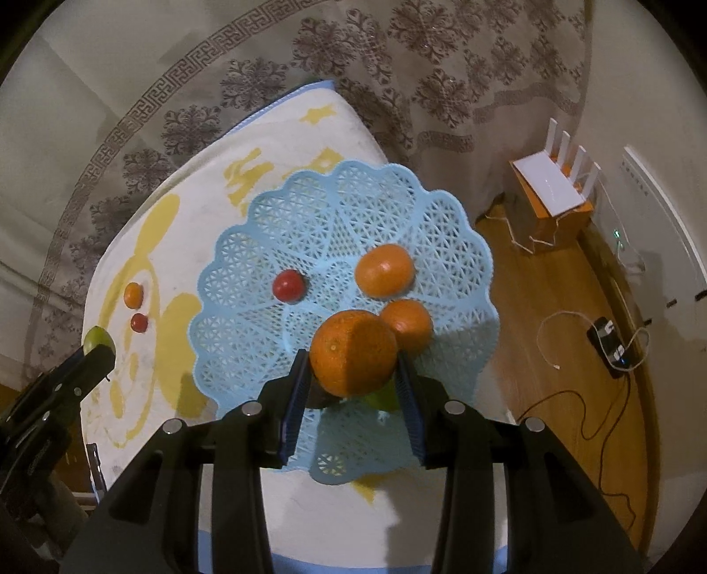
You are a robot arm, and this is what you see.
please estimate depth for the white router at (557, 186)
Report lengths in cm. That's 57.6 cm.
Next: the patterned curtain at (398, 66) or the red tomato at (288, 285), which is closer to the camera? Should be the red tomato.
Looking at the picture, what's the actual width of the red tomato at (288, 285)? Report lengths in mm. It measures about 28 mm.
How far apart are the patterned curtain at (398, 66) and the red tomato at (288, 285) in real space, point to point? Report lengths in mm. That's roughly 414 mm.
